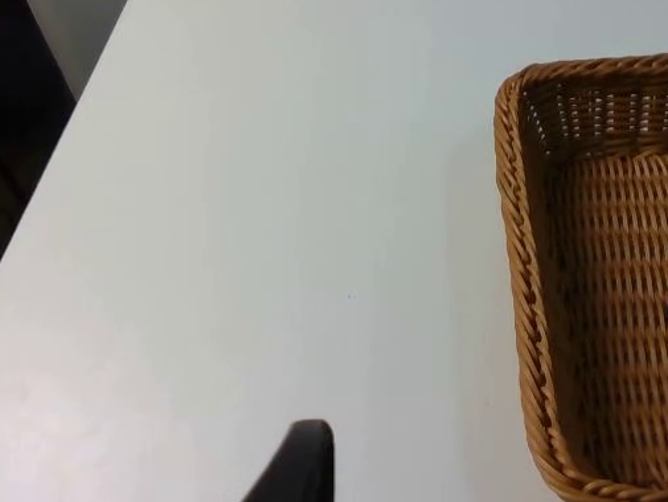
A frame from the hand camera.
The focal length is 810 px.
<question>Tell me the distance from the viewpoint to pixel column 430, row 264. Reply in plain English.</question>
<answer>Relative to the camera, pixel column 430, row 264 sits at a depth of 519 millimeters.</answer>
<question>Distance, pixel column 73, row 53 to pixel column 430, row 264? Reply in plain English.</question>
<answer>The segment joining pixel column 73, row 53 and pixel column 430, row 264 has a length of 690 millimeters.</answer>
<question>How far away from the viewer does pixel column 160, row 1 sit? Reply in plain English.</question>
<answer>Seen from the camera, pixel column 160, row 1 lies at a depth of 777 millimeters.</answer>
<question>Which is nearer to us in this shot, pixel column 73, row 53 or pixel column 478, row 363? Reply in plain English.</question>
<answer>Between pixel column 73, row 53 and pixel column 478, row 363, the one closer to the camera is pixel column 478, row 363.</answer>
